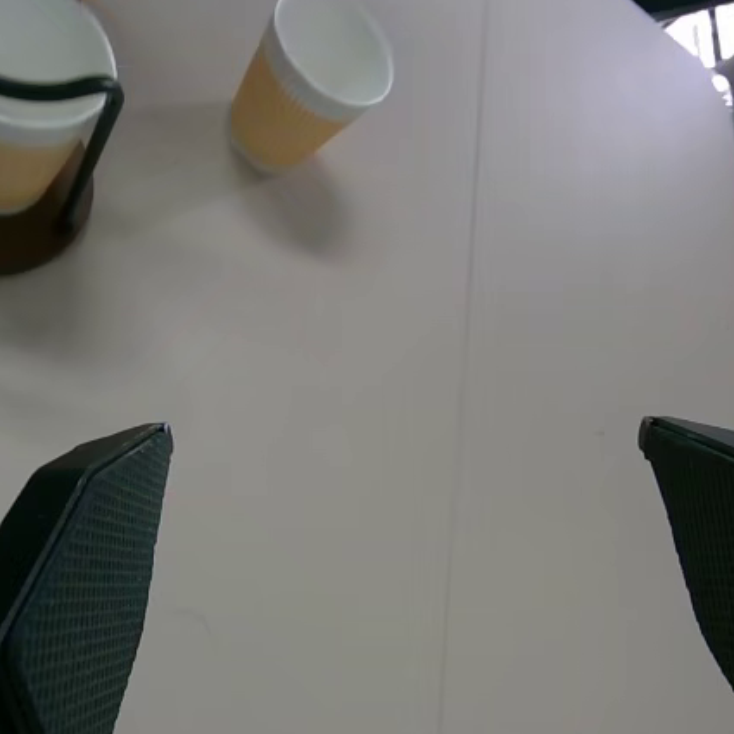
The cup at (x=320, y=68) length (cm)? Format: JSON
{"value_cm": 10.2}

How wide must the gripper open to fit around the cup at (x=320, y=68) (cm)? Format: JSON
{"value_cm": 6.4}

From the camera, how far is the cup at (x=320, y=68) (cm)? Format: JSON
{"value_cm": 36.6}

